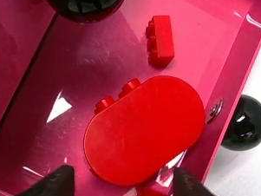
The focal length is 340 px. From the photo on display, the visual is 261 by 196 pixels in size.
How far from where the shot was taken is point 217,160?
0.257m

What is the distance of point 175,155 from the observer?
160 millimetres

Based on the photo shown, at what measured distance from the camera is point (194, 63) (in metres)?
0.201

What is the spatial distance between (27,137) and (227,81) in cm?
10.9

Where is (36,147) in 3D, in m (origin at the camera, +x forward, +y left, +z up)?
(0.170, 0.047, -0.025)

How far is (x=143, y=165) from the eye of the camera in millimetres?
157

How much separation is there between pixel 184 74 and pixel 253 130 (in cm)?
5.1

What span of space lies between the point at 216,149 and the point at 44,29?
3.66 inches

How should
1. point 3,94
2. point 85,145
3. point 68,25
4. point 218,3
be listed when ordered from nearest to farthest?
1. point 3,94
2. point 85,145
3. point 68,25
4. point 218,3

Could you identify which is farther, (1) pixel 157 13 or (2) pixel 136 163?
(1) pixel 157 13

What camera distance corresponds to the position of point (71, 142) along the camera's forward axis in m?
0.173

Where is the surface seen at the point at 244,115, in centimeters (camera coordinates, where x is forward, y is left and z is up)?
(17.4, -5.9, -0.9)

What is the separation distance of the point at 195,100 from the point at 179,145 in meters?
0.023

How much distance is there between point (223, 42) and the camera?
0.206m

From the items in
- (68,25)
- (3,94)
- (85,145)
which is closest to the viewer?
(3,94)

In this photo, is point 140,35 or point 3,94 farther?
point 140,35

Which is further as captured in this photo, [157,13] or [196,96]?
[157,13]

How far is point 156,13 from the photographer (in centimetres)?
20.6

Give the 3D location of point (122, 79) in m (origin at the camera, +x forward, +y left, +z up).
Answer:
(0.194, 0.004, 0.010)

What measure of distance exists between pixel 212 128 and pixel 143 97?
0.040 m

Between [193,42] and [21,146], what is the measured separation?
11.4cm

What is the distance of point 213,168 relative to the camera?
0.255m

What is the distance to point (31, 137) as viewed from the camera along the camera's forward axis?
171 mm
